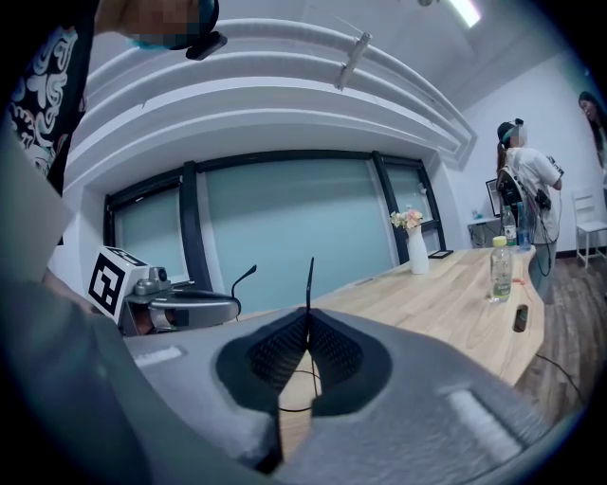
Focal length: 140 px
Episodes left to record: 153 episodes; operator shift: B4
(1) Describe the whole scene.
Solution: A gripper is in front of a light wooden table in a room with white walls and dark-framed frosted windows. Flowers and bottles stand on the table, and white pipes run along the wall above the windows. People are visible around the room, including one on the right wearing a cap and a backpack.
(2) From the camera's point of view, is the vase seen at x=416, y=251 more than 20 inches away?
Solution: yes
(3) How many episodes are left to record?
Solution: There are 153 episodes left to record.
(4) Estimate the camera's range to the point at x=342, y=164.
Solution: 48.9 inches
(5) How far away from the viewer does the point at x=327, y=334 sit?
Solution: 3.2 inches
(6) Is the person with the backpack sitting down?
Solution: No, that person is standing.
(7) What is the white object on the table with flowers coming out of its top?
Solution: A vase
